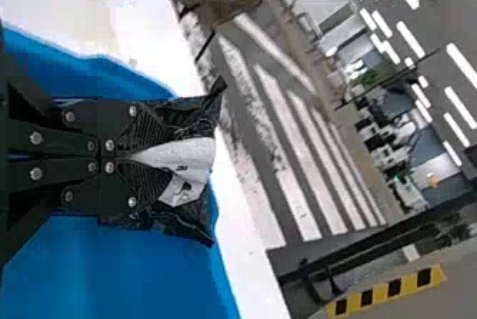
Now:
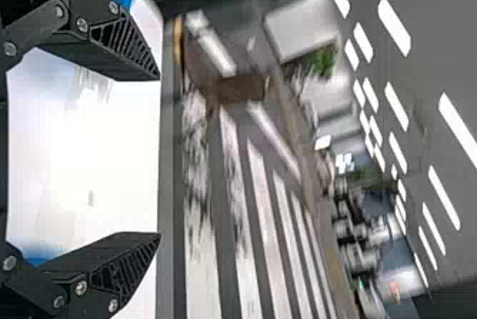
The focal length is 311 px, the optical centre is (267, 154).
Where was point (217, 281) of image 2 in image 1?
[266, 197]
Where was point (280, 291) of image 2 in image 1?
[325, 197]
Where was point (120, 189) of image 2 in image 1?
[161, 59]
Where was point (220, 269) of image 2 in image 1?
[265, 187]
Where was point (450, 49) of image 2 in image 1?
out of view
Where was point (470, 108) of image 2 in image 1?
out of view
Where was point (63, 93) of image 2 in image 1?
out of view
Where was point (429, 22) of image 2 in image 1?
out of view
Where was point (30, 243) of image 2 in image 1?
hidden
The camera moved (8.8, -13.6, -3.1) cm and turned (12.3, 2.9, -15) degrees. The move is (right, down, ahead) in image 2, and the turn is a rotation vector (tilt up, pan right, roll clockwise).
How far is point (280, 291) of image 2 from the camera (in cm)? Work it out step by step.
In image 1: (325, 197)
Lens distortion: small
Corrected for the turn = (325, 197) rotated by (-12.3, -2.9, 15) degrees = (289, 279)
Shift in y = 279 - 291 = -12 px
Pixels from centre = 279 - 154 = 125 px
Depth = (focal length * move down - pixels from centre * move ahead) / shift = (311 * (-13.6) - 125 * (-3.1)) / (-12) = (-4229.6 - (-387.5)) / (-12) = -3842.1 / (-12) = 320.2 cm
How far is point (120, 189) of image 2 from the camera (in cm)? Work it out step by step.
In image 1: (161, 59)
Lens distortion: small
Corrected for the turn = (161, 59) rotated by (-12.3, -2.9, 15) degrees = (168, 102)
Shift in y = 102 - 189 = -87 px
Pixels from centre = 102 - 154 = -52 px
Depth = (focal length * move down - pixels from centre * move ahead) / shift = (311 * (-13.6) - (-52) * (-3.1)) / (-87) = (-4229.6 - 161.2) / (-87) = -4390.8 / (-87) = 50.5 cm
